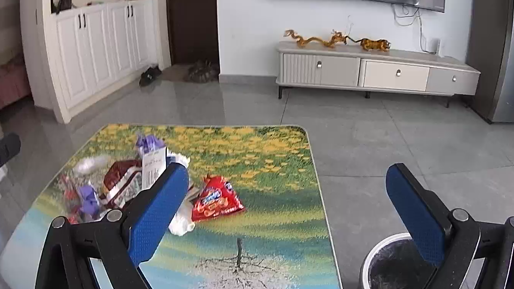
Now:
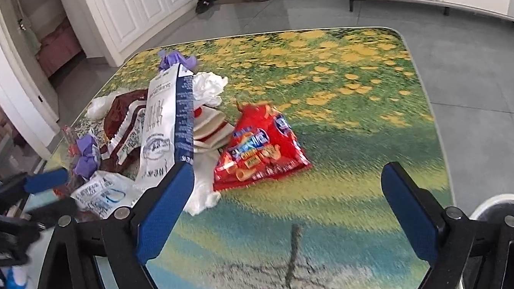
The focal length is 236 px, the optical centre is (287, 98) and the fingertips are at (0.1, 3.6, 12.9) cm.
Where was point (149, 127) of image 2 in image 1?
[147, 185]
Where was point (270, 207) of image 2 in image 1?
[224, 230]
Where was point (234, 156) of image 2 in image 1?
[203, 203]
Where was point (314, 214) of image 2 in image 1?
[249, 232]
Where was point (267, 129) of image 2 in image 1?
[221, 189]
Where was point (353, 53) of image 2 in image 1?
[271, 145]
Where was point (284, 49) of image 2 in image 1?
[226, 140]
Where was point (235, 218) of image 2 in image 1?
[205, 236]
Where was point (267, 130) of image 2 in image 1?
[220, 189]
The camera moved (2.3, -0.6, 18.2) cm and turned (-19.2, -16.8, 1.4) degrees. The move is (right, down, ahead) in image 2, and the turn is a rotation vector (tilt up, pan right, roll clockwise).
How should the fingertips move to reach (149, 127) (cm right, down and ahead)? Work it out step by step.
In image 1: (147, 185)
Lens distortion: too large to triangulate
Depth by eye ≈ 20.6 cm
Right of the camera ≈ -13.8 cm
Down from the camera ≈ 2.9 cm
Offset = (right, down, depth) - fingertips = (-13.8, 2.9, 20.6) - (0.1, 3.6, 12.9) = (-13.9, -0.7, 7.7) cm
Between the fingers? no
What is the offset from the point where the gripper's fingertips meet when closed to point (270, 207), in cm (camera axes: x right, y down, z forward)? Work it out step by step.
In image 1: (224, 230)
Lens distortion: too large to triangulate
Depth by eye ≈ 18.0 cm
Right of the camera ≈ -1.4 cm
Down from the camera ≈ 9.0 cm
Offset = (right, down, depth) - fingertips = (-1.4, 9.0, 18.0) - (0.1, 3.6, 12.9) = (-1.5, 5.4, 5.1) cm
Between the fingers? no
